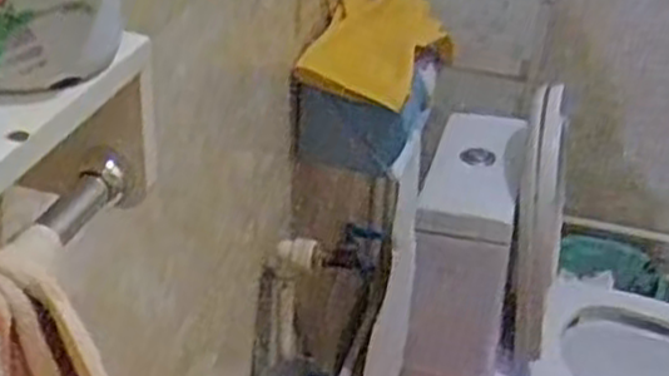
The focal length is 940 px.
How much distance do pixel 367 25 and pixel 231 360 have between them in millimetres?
429

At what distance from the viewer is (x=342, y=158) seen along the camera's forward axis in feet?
3.818

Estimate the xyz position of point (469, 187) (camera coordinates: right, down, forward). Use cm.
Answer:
(21.3, -0.1, 150.5)

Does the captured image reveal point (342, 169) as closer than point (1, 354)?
No

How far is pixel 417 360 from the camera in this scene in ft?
4.841

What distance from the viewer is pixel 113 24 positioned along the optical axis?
1.439ft

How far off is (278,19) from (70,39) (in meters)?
0.662

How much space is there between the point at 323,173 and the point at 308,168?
24 millimetres

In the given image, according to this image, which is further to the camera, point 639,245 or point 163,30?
point 639,245

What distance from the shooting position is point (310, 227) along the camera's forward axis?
123.8 centimetres

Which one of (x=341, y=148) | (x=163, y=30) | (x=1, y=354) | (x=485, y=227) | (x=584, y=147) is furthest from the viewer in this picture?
(x=584, y=147)

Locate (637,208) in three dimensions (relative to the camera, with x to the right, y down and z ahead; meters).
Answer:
(0.677, 0.047, 2.139)

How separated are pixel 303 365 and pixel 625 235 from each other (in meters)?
1.116

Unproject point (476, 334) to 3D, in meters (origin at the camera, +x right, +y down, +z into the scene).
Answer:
(0.223, 0.230, 1.482)

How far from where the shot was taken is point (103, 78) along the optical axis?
436mm

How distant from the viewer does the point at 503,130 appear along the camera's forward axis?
1.554 metres

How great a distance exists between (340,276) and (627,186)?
112.2 centimetres

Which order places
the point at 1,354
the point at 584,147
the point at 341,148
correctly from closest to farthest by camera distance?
the point at 1,354, the point at 341,148, the point at 584,147

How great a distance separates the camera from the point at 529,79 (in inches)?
72.18

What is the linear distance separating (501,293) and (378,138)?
1.481 feet

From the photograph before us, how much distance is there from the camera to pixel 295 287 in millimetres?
1132

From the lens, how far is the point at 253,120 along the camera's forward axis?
1.091 meters

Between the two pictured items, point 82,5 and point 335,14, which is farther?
point 335,14
